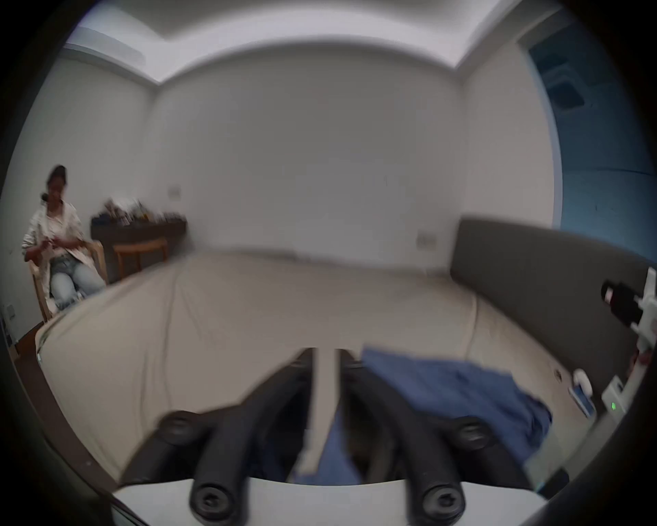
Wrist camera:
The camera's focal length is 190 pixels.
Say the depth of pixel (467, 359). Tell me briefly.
That's 463 mm.
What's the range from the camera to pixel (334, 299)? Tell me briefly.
Looks like 823 mm.
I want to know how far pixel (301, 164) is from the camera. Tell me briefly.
Its depth is about 1280 mm.
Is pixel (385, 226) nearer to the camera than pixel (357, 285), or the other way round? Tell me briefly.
Pixel (357, 285).
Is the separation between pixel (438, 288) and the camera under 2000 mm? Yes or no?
yes
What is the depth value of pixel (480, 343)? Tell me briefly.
About 532 mm.
